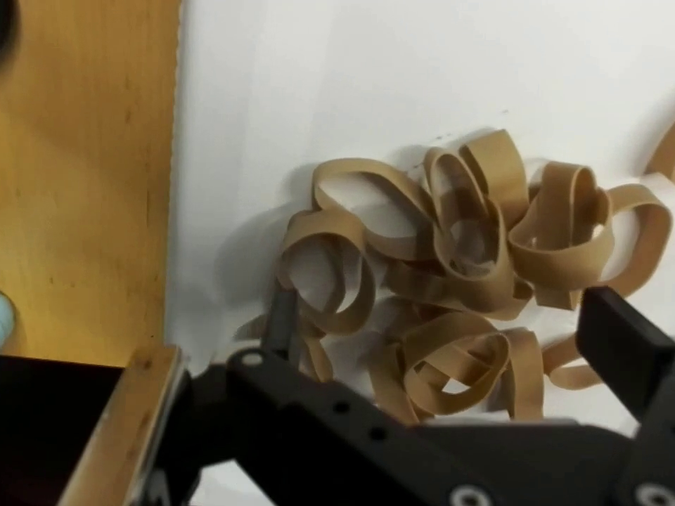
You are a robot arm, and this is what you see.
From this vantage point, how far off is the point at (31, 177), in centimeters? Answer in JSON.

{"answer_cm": 35.3}

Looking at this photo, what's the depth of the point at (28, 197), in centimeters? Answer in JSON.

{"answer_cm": 36.1}

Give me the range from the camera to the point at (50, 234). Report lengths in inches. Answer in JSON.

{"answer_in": 14.9}

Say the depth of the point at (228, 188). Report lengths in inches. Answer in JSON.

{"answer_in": 7.1}

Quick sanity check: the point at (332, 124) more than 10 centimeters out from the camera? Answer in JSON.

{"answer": true}

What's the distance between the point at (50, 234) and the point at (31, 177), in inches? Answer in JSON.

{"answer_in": 1.8}

